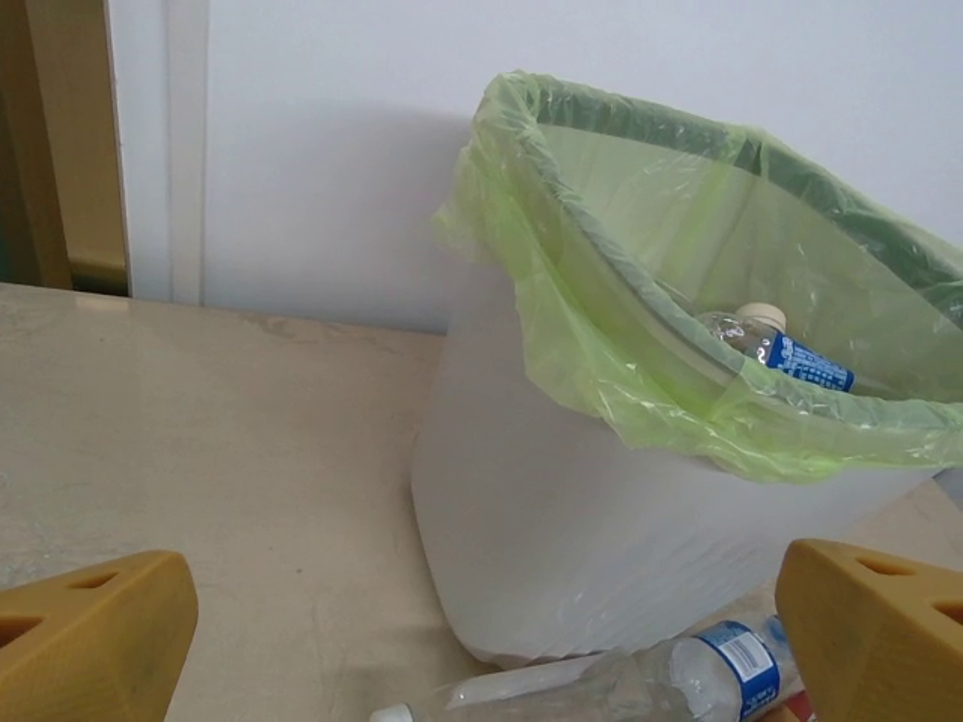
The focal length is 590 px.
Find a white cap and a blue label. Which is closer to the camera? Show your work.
White cap: pixel (768, 309), depth ≈ 38.3 cm
Blue label: pixel (790, 357), depth ≈ 29.5 cm
Compare the depths: 29.5 < 38.3
Closer: blue label
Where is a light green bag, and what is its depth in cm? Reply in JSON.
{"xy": [634, 217], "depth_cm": 40.0}
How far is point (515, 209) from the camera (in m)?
0.239
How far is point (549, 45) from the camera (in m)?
0.458
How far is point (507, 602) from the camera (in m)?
0.319
